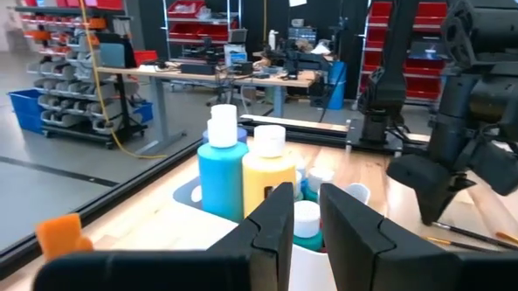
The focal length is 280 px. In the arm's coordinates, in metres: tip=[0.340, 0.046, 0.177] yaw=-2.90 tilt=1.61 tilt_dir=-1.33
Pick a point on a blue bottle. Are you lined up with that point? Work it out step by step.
Blue bottle: pixel (220, 168)
Going straight down, the gripper lands: below the picture
Error right in the picture: about -0.064 m
Error up in the picture: about 0.140 m
Picture right, in the arm's axes = (cos(yaw), sin(yaw)) = (cos(-2.90), sin(-2.90)) = (-0.971, -0.239)
Picture up, in the arm's axes = (-sin(yaw), cos(yaw)) = (0.239, -0.971)
Move = error right * picture right + error up * picture up = -0.064 * (-0.971, -0.239) + 0.140 * (0.239, -0.971) = (0.096, -0.121) m
Target = tip + move = (0.340, 0.046) + (0.096, -0.121) = (0.436, -0.075) m
Length of the move = sqrt(0.096^2 + (-0.121)^2) = 0.154 m
Lined up (within 0.02 m)? 0.154 >= 0.02, so no
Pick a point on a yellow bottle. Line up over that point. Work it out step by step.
Yellow bottle: pixel (267, 175)
Going straight down, the gripper lands: below the picture
Error right in the picture: about -0.020 m
Error up in the picture: about 0.121 m
Picture right, in the arm's axes = (cos(yaw), sin(yaw)) = (cos(-2.90), sin(-2.90)) = (-0.971, -0.239)
Picture up, in the arm's axes = (-sin(yaw), cos(yaw)) = (0.239, -0.971)
Move = error right * picture right + error up * picture up = -0.020 * (-0.971, -0.239) + 0.121 * (0.239, -0.971) = (0.048, -0.113) m
Target = tip + move = (0.340, 0.046) + (0.048, -0.113) = (0.388, -0.067) m
Length of the move = sqrt(0.048^2 + (-0.113)^2) = 0.123 m
Lined up before moving (within 0.02 m)? 0.123 >= 0.02, so no
